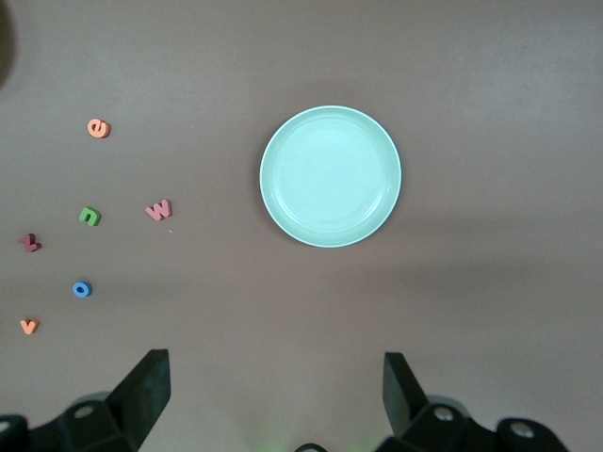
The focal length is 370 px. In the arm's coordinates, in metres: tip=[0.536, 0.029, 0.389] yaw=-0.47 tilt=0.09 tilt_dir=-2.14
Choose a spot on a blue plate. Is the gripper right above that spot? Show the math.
Blue plate: pixel (330, 169)
Going straight down, the gripper lands at: (296, 213)
Offset right in the picture ≈ 0.050 m
Offset up in the picture ≈ 0.062 m
Picture right, in the arm's axes = (cos(yaw), sin(yaw)) = (cos(-0.47), sin(-0.47)) = (0.892, -0.453)
Picture up, in the arm's axes = (-sin(yaw), cos(yaw)) = (0.453, 0.892)
Move = offset right · picture right + offset up · picture up = 0.050 · (0.892, -0.453) + 0.062 · (0.453, 0.892) = (0.073, 0.033) m
New position = tip + move = (0.536, 0.029) + (0.073, 0.033) = (0.609, 0.062) m
Distance to move = √(0.073² + 0.033²) = 0.080 m
Lined up (within 0.02 m)? 0.080 ≥ 0.02, so no
